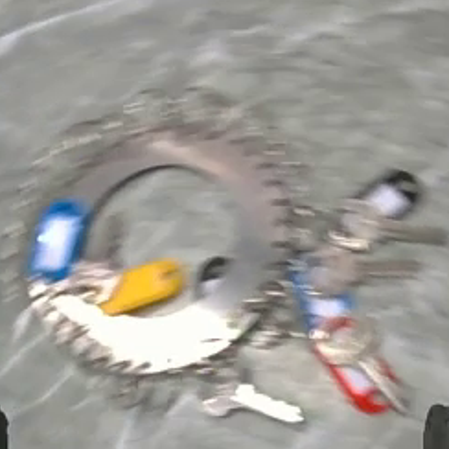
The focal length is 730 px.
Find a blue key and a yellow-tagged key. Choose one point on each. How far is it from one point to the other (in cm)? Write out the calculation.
Blue key: pixel (61, 232), depth ≈ 37.9 cm
Yellow-tagged key: pixel (146, 284), depth ≈ 36.0 cm
Difference across the image ≈ 5.5 cm
Depth difference = 37.9 - 36.0 = 1.9 cm
Distance = √(difference across the image² + depth difference²) = √(5.5² + 1.9²) = 5.8 cm
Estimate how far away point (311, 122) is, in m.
0.367
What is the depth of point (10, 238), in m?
0.398
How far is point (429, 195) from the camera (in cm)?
33.9
